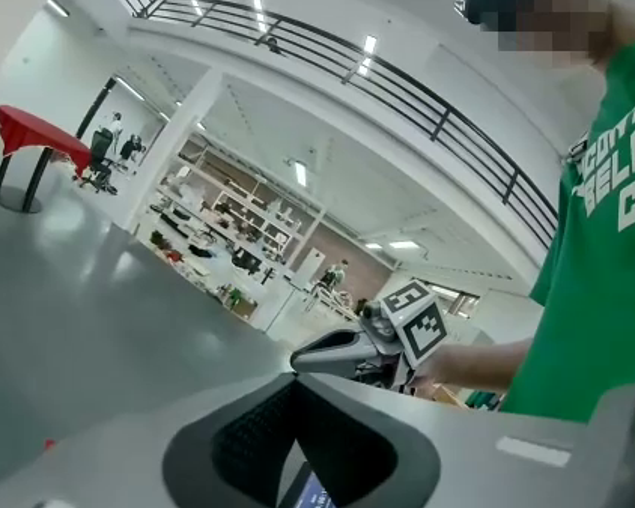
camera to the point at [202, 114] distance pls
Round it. 241 cm
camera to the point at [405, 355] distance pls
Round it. 25 cm
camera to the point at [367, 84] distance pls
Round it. 252 cm
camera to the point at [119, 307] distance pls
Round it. 125 cm
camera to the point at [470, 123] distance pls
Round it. 260 cm
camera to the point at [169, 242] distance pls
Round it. 270 cm
